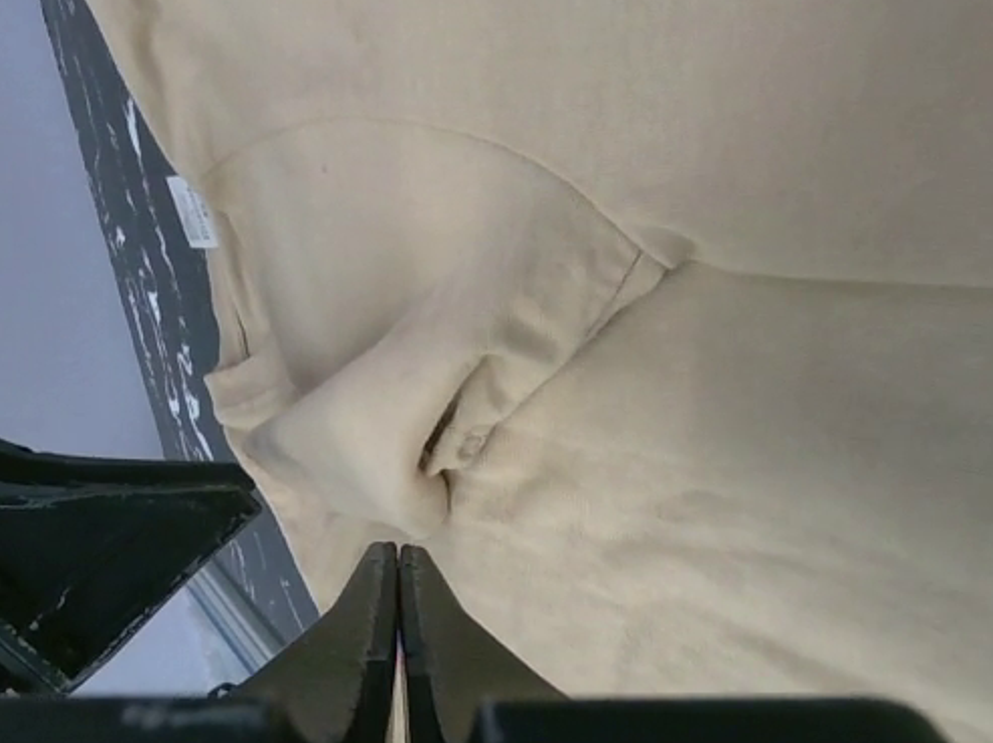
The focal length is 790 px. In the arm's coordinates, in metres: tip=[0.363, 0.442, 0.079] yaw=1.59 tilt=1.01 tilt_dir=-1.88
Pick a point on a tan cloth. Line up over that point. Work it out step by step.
Tan cloth: at (764, 480)
Where the gripper would land: (629, 457)
Offset right in the image ≈ 0.031 m
Offset up in the image ≈ 0.012 m, after correcting for the viewing angle (in raw pixels, the point is below the landing spot)
Image right, in the arm's axes = (cos(yaw), sin(yaw)) = (cos(1.59), sin(1.59)) = (-0.019, 1.000)
Image up, in the arm's axes = (-sin(yaw), cos(yaw)) = (-1.000, -0.019)
Move = offset right · image right + offset up · image up = 0.031 · (-0.019, 1.000) + 0.012 · (-1.000, -0.019) = (-0.013, 0.031) m
Target = tip + move = (0.363, 0.442) + (-0.013, 0.031) = (0.350, 0.473) m
Length of the move = √((-0.013)² + 0.031²) = 0.034 m
Already lined up (within 0.02 m)? 0.034 ≥ 0.02, so no
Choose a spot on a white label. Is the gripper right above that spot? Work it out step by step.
White label: at (190, 208)
Where the gripper would land: (629, 457)
Offset right in the image ≈ -0.229 m
Offset up in the image ≈ 0.003 m
Image right, in the arm's axes = (cos(yaw), sin(yaw)) = (cos(1.59), sin(1.59)) = (-0.019, 1.000)
Image up, in the arm's axes = (-sin(yaw), cos(yaw)) = (-1.000, -0.019)
Move = offset right · image right + offset up · image up = -0.229 · (-0.019, 1.000) + 0.003 · (-1.000, -0.019) = (0.001, -0.229) m
Target = tip + move = (0.363, 0.442) + (0.001, -0.229) = (0.364, 0.213) m
Length of the move = √(0.001² + (-0.229)²) = 0.229 m
Lined up (within 0.02 m)? 0.229 ≥ 0.02, so no
